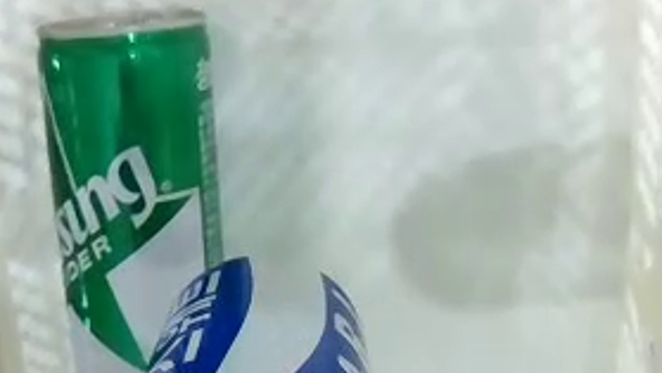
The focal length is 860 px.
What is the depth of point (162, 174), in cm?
24.2
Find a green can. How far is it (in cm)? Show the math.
Location: (129, 100)
Edges: (58, 227), (219, 214)
Size in pixels = √((219 − 58)² + (227 − 214)²) = 162 px
Real size ≈ 4.8 cm
Distance = focal length × real size / size in pixels = 860 × 4.8 / 162 = 25.5 cm
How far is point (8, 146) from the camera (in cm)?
30.0
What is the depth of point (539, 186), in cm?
26.4
